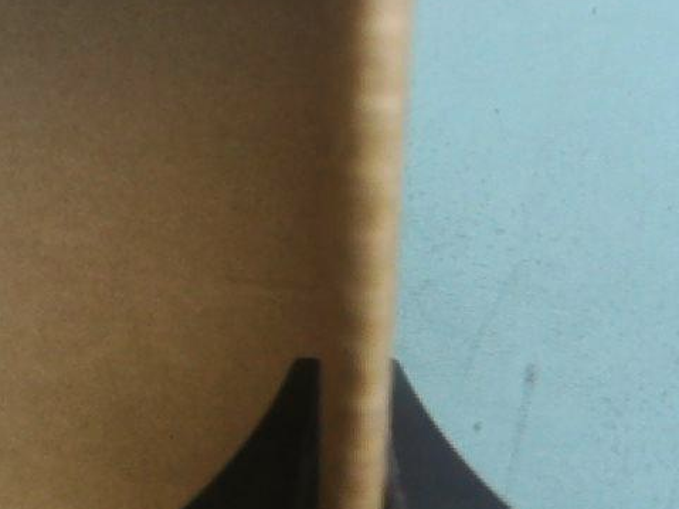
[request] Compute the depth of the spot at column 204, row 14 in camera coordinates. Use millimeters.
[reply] About 151 mm from the camera.
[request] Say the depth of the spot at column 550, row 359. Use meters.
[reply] Estimated at 0.364 m.
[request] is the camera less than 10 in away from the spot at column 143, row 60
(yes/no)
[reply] Yes
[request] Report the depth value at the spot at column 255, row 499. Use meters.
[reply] About 0.078 m.
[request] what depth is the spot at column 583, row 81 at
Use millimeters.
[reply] Looks like 399 mm.
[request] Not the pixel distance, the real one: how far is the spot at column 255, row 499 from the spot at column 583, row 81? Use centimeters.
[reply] My estimate is 37.5 cm.
